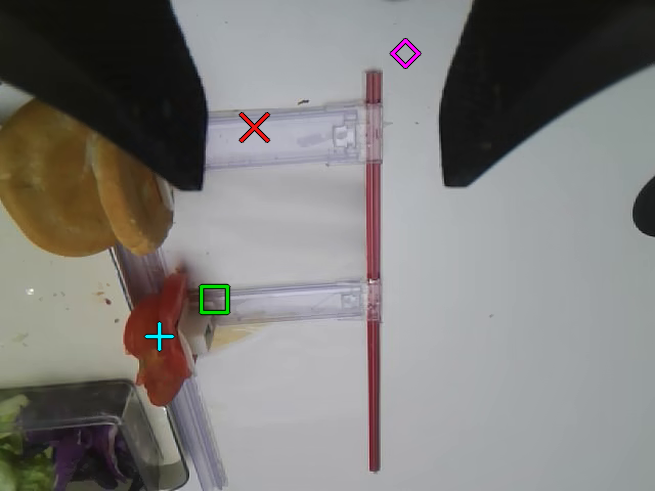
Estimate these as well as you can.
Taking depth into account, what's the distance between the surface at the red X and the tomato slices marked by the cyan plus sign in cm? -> 16.1
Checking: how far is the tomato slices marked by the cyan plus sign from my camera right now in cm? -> 36.0
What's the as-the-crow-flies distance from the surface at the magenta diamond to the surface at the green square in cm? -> 22.7
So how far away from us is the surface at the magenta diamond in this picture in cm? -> 30.7
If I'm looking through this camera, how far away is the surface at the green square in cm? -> 40.0
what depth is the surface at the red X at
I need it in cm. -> 32.7
